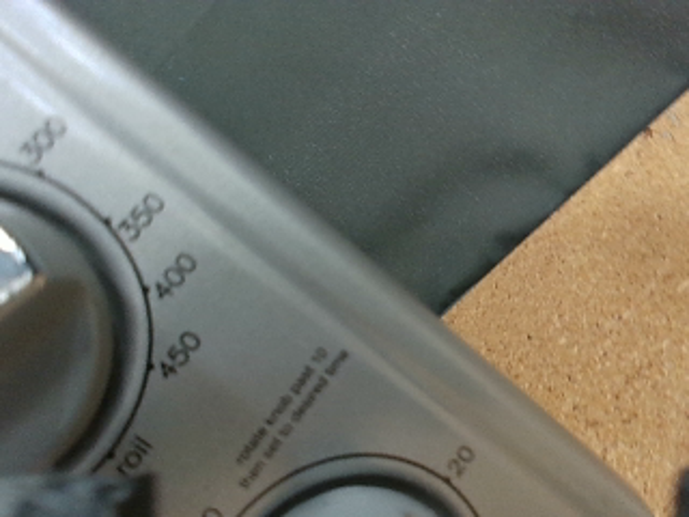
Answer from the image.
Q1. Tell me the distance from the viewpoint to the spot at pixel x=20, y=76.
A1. about 7.9 centimetres

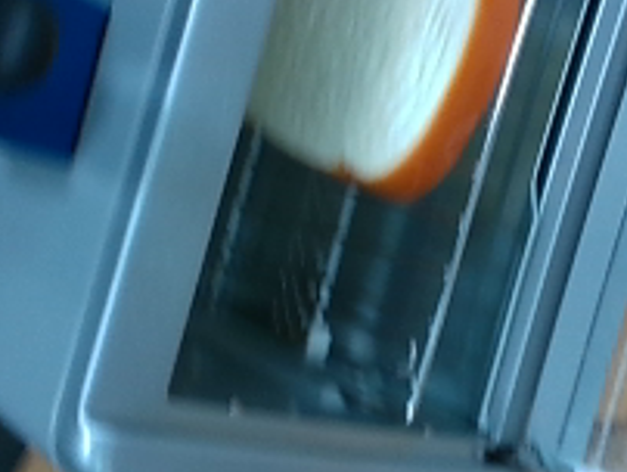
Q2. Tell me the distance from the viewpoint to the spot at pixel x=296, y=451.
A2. about 30.1 centimetres

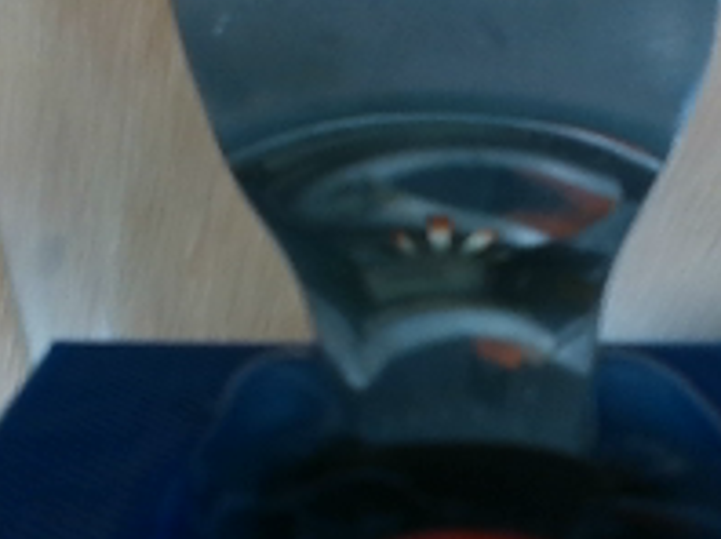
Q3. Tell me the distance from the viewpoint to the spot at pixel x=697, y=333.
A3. about 27.6 centimetres

